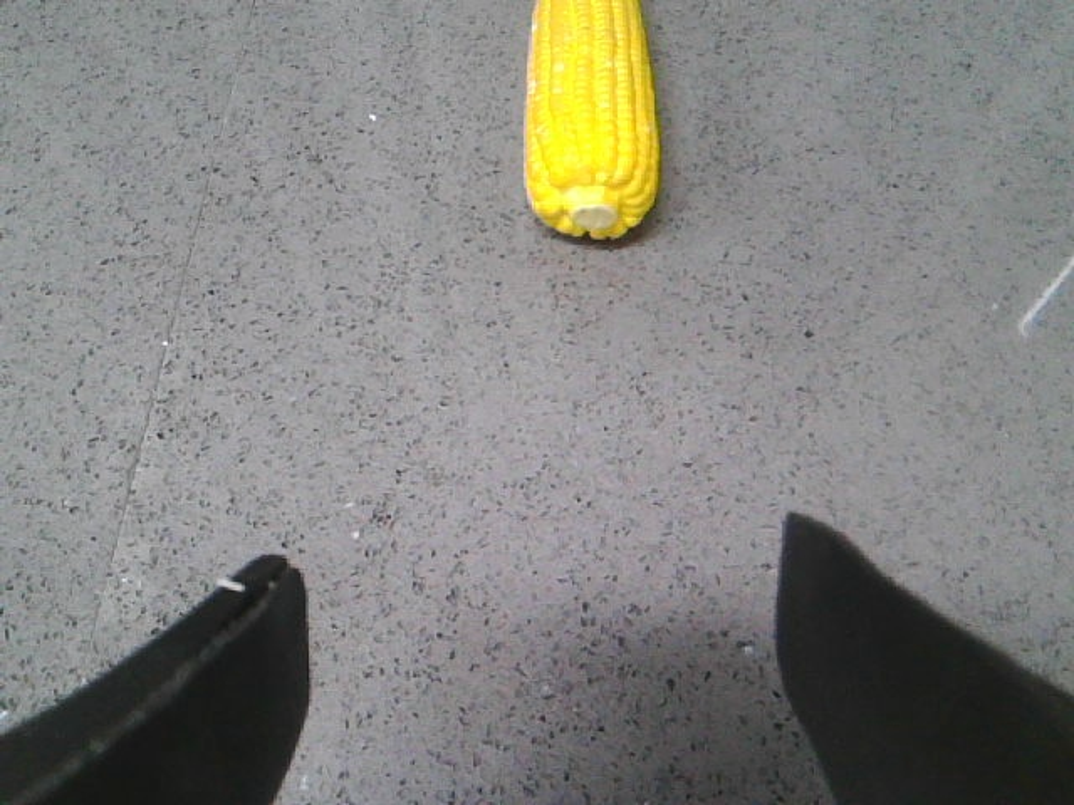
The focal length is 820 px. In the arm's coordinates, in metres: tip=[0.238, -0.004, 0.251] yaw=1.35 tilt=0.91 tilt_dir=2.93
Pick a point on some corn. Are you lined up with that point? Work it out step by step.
Corn: pixel (591, 104)
Spot straight below the gripper: (561, 754)
Gap right in the picture ≈ 0.019 m
Gap up in the picture ≈ 0.213 m
Picture right, in the arm's axes = (cos(yaw), sin(yaw)) = (cos(1.35), sin(1.35)) = (0.219, 0.976)
Picture up, in the arm's axes = (-sin(yaw), cos(yaw)) = (-0.976, 0.219)
Move = gap right × picture right + gap up × picture up = 0.019 × (0.219, 0.976) + 0.213 × (-0.976, 0.219) = (-0.204, 0.065) m
New position = tip + move = (0.238, -0.004) + (-0.204, 0.065) = (0.034, 0.061) m
Length of the move = √((-0.204)² + 0.065²) = 0.214 m
Lined up (within 0.02 m)? 0.214 ≥ 0.02, so no
